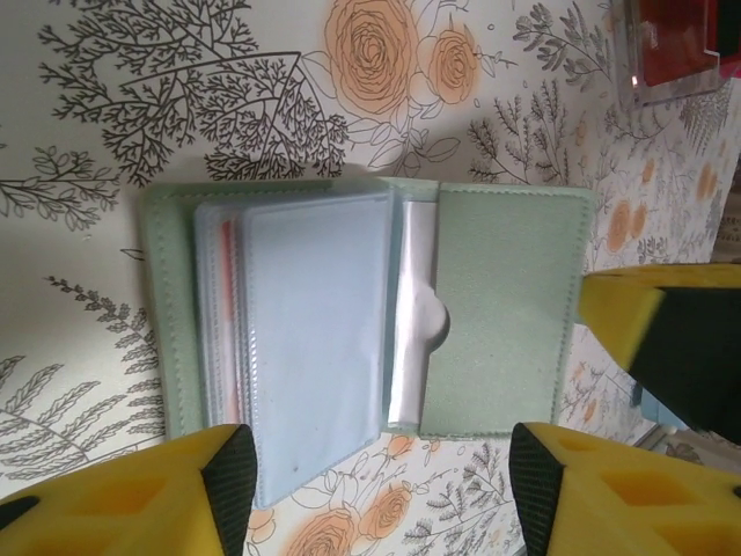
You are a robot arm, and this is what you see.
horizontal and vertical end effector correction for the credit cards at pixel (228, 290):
1.6 in left, 0.7 in up.
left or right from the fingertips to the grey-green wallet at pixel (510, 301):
Right.
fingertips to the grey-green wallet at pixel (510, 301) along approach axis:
3.1 in.
